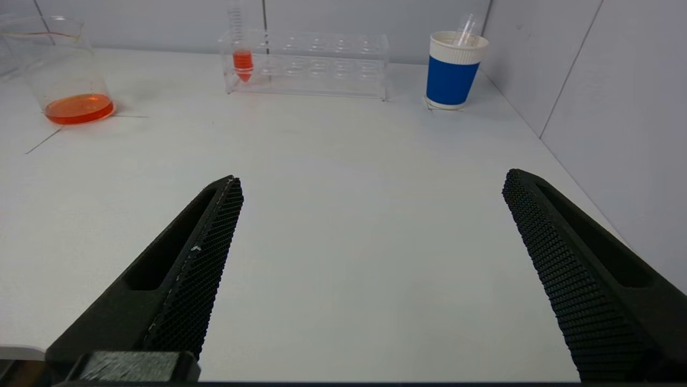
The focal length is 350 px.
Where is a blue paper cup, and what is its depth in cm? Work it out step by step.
Pixel: (454, 61)
Opposite edges: (453, 109), (458, 47)
Size in pixels = sqrt((458 - 453)**2 + (109 - 47)**2) = 62 px
True size ~ 8.7 cm
Depth = focal length * true size / size in pixels = 350 * 8.7 / 62 = 49.1 cm
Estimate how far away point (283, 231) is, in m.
0.298
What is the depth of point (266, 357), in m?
0.213
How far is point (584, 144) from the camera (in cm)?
36.9
